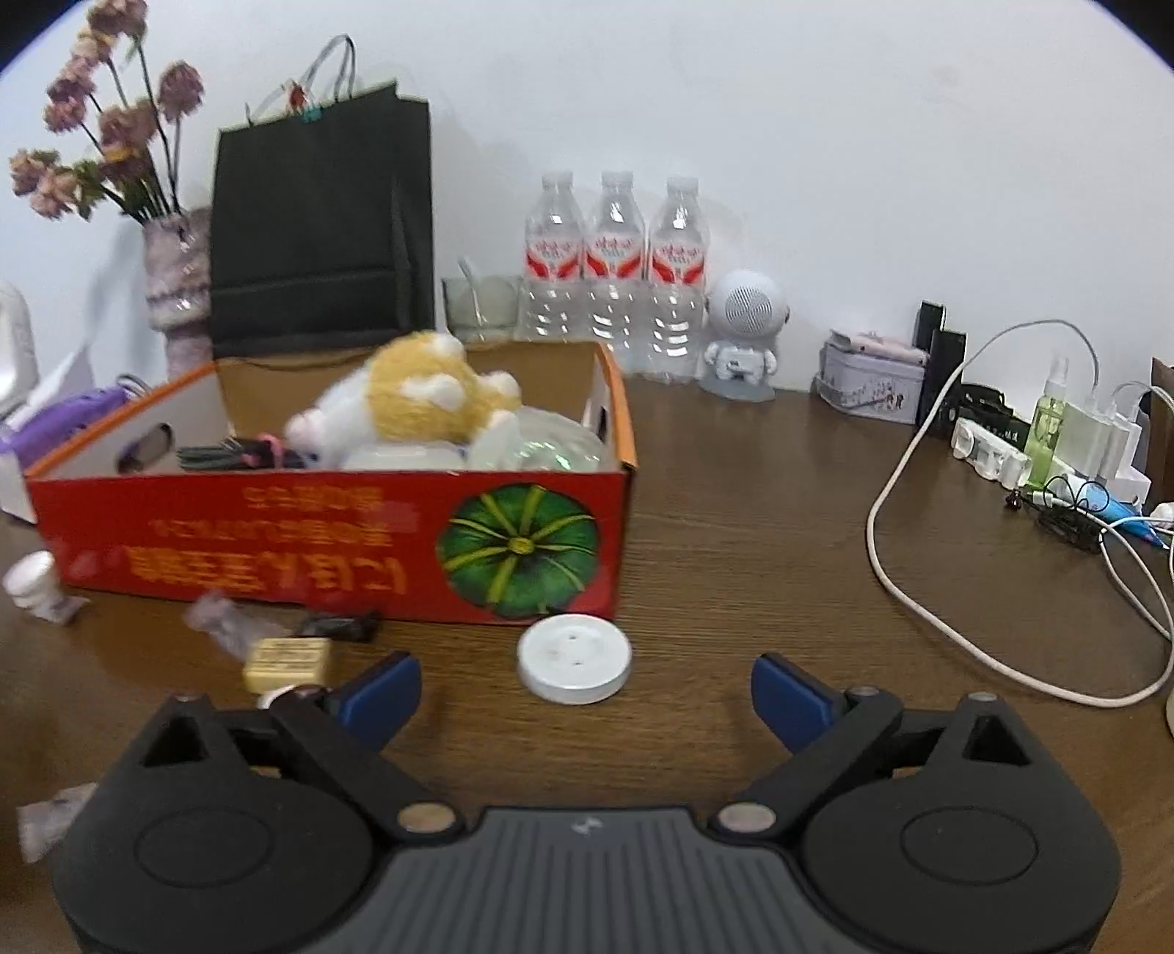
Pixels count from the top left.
(1) Is the width of the white round disc too great for fingers that open to 60 mm?
Solution: No
(2) Ignoring left and right, is the white round disc up or down from the plush toy in the picture?
Solution: Down
